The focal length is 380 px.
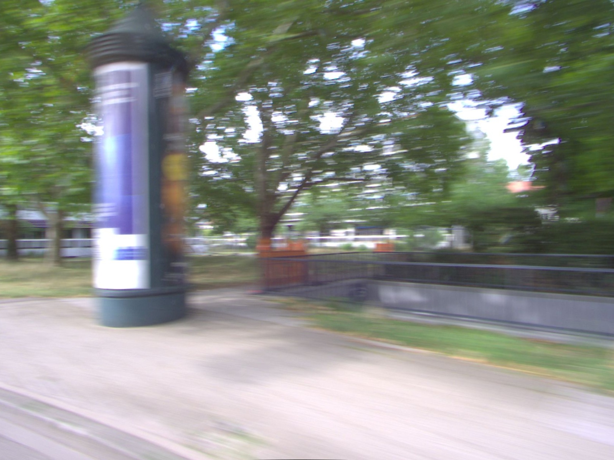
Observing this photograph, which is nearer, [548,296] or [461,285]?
[548,296]

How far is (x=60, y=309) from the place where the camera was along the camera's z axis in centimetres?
721

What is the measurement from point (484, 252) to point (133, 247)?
9747 mm

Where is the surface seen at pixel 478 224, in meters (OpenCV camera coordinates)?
(5.05, -0.15, 11.23)

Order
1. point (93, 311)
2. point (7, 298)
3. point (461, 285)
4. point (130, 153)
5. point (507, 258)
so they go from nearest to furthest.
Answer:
point (130, 153)
point (93, 311)
point (7, 298)
point (461, 285)
point (507, 258)

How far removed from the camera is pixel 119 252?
19.0ft

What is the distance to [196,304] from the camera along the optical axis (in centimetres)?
785

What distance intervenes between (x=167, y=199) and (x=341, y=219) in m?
34.6

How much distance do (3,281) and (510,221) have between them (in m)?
15.7

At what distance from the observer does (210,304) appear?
307 inches

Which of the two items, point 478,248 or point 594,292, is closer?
point 594,292

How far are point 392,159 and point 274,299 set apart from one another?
43.8 ft

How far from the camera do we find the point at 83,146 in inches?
351

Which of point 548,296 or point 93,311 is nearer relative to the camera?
point 93,311

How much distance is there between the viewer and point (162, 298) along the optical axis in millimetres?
5899

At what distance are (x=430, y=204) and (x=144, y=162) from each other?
2274 centimetres

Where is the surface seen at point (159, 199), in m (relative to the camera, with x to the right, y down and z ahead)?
(-2.33, -0.47, 5.92)

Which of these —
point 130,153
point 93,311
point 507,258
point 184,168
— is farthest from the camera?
point 507,258

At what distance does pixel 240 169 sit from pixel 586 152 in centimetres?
2079

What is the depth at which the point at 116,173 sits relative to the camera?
5825 millimetres

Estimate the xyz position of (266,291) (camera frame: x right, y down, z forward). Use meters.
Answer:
(-1.01, 1.46, 9.17)

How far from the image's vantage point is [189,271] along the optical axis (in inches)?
259

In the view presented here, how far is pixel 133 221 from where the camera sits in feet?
19.0
